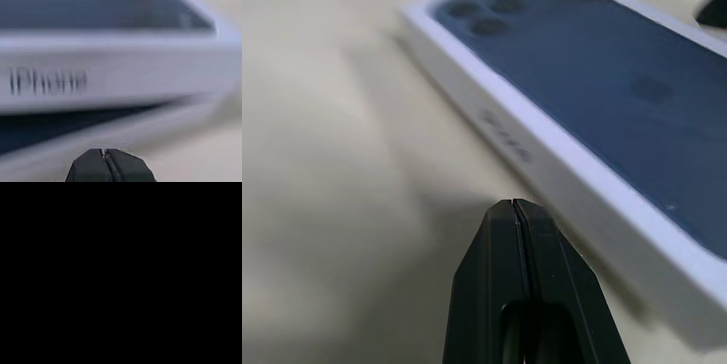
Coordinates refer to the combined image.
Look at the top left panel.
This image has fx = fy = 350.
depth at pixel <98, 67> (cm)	11.8
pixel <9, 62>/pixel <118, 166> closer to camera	pixel <118, 166>
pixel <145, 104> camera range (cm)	14.4
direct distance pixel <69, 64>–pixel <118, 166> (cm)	4.6
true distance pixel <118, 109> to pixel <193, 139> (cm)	4.2
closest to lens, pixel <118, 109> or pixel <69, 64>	pixel <69, 64>
